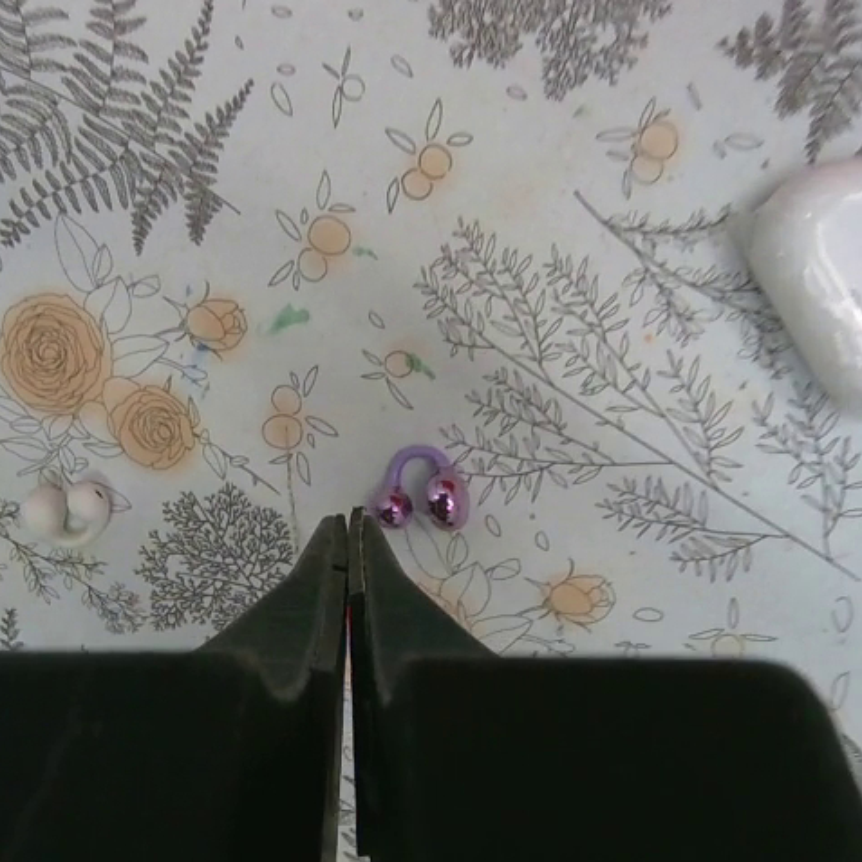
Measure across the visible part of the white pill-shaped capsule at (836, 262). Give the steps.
Physical size ≈ 6.0 cm
Edges: (836, 161), (836, 400)
Size in the image = 400 - 161 = 239 px
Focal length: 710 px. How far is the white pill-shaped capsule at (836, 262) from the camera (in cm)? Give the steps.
Depth = focal length * physical size / size in the image = 710 * 6.0 / 239 = 17.8 cm
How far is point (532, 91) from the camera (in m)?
0.195
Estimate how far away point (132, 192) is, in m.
0.217
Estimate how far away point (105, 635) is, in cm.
24.5
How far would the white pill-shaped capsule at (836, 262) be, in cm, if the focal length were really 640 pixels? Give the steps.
Depth = focal length * physical size / size in the image = 640 * 6.0 / 239 = 16.1 cm
